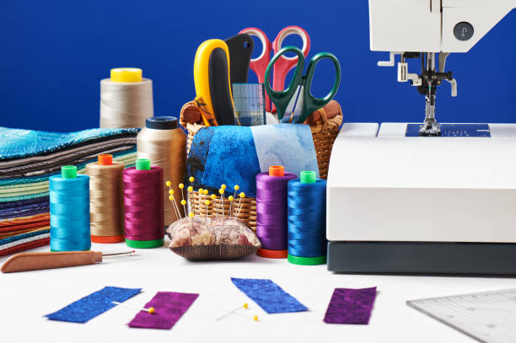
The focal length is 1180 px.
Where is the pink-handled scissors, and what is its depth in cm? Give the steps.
Position in the image: (281, 61)
Edge pixels: (266, 109), (287, 26)
Apparent size = √((287 − 266)² + (109 − 26)²) = 86 px
Real size ≈ 11.3 cm
Distance = focal length × real size ÷ apparent size = 1180 × 11.3 ÷ 86 = 155.0 cm
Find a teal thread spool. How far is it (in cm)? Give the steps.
Position in the image: (307, 220)
Edge pixels: (307, 171), (307, 265)
Apparent size = 265 − 171 = 94 px
Real size ≈ 10.5 cm
Distance = focal length × real size ÷ apparent size = 1180 × 10.5 ÷ 94 = 131.8 cm
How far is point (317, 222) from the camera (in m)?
1.321
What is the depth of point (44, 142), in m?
1.458
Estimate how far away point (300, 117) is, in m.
1.439
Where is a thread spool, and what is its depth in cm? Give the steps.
Position in the image: (165, 155)
Edge pixels: (158, 116), (176, 219)
Apparent size = √((176 − 158)² + (219 − 116)²) = 105 px
Real size ≈ 12.7 cm
Distance = focal length × real size ÷ apparent size = 1180 × 12.7 ÷ 105 = 142.7 cm
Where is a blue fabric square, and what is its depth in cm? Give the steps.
Position in the image: (93, 304)
Edge pixels: (51, 319), (141, 288)
Apparent size = √((141 − 51)² + (319 − 288)²) = 95 px
Real size ≈ 9.7 cm
Distance = focal length × real size ÷ apparent size = 1180 × 9.7 ÷ 95 = 120.5 cm
